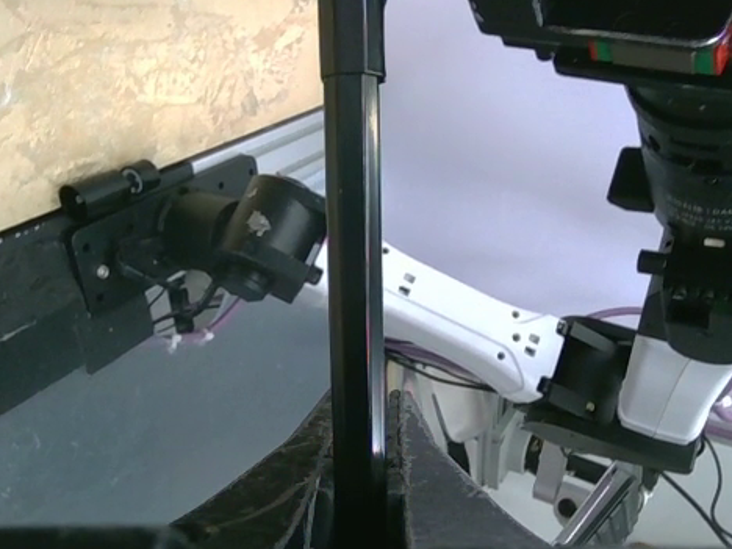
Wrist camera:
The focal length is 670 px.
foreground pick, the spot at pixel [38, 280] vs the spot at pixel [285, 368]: the spot at pixel [38, 280]
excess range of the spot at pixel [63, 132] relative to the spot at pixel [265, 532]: 39.9 centimeters
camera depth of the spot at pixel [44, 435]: 49.5 centimeters
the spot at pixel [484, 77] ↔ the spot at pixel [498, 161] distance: 9.1 centimeters
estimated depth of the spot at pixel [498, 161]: 72.8 centimeters
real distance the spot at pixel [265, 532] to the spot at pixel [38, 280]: 45.0 centimeters
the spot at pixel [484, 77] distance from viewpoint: 69.3 centimeters
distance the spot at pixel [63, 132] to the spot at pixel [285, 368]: 35.8 centimeters
